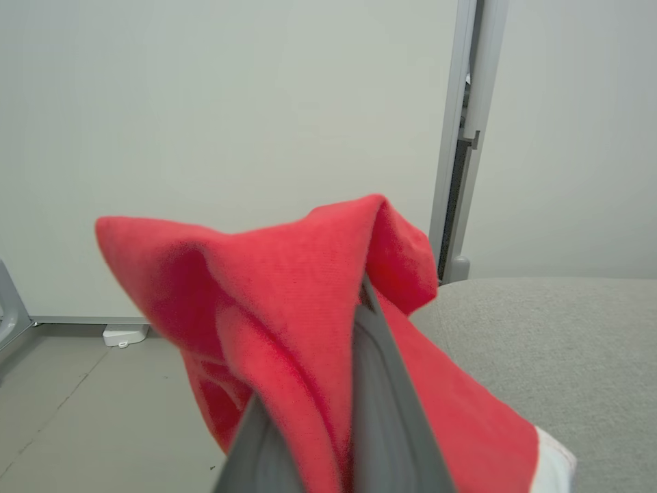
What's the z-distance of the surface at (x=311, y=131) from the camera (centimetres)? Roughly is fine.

about 61 cm

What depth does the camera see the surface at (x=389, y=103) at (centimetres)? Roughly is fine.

about 58 cm

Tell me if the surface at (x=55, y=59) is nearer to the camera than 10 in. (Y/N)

N

